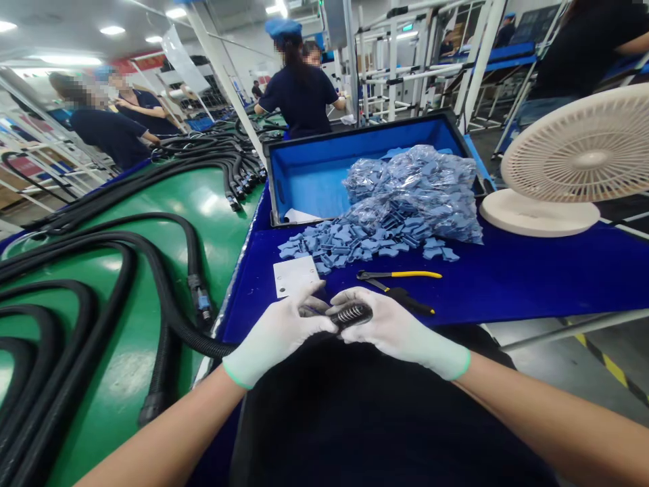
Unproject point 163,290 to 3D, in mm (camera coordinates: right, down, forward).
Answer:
(-406, 157, 537)

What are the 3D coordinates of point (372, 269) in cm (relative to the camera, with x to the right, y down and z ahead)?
(10.1, 7.4, 45.2)

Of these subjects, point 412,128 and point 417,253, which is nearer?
point 417,253

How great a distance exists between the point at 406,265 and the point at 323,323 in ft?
0.817

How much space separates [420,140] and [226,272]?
2.952 ft

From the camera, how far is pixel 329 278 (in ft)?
1.545

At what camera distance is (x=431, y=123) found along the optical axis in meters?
0.717

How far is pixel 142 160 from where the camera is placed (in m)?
2.031

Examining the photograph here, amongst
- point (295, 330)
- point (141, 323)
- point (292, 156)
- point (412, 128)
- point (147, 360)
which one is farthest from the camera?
point (292, 156)

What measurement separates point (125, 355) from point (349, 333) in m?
0.538

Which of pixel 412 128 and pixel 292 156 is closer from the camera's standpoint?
pixel 412 128

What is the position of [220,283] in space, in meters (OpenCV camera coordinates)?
(-0.288, 0.147, 0.588)

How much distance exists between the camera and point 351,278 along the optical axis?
452 mm

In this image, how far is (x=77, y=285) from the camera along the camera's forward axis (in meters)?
0.706

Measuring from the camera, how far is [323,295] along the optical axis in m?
0.425

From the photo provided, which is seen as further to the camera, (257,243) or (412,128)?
(412,128)

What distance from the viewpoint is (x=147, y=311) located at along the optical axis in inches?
23.06

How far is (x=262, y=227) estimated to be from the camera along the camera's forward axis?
74.8 cm

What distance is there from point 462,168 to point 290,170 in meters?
0.644

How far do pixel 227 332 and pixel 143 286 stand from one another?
44.2 centimetres

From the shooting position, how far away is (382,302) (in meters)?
0.279

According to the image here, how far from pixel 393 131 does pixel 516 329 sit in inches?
53.69

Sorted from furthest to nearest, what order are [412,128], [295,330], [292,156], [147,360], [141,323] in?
1. [292,156]
2. [412,128]
3. [141,323]
4. [147,360]
5. [295,330]
